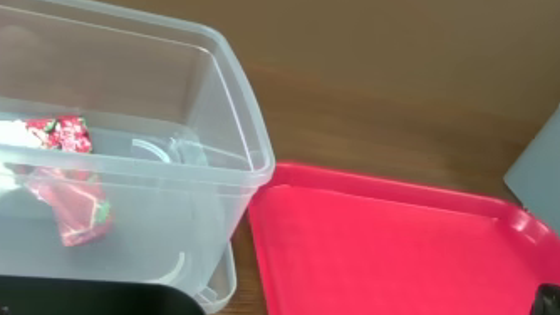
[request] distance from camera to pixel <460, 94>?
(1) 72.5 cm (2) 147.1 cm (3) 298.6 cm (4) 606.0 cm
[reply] 1
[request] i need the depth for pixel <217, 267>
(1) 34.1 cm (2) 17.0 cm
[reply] 1
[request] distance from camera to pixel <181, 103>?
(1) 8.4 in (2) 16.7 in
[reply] 2
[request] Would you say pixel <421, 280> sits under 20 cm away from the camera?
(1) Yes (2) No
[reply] 2
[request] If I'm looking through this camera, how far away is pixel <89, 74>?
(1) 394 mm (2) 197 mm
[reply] 1
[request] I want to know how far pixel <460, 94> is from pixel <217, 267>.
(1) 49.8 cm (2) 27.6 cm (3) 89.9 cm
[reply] 1
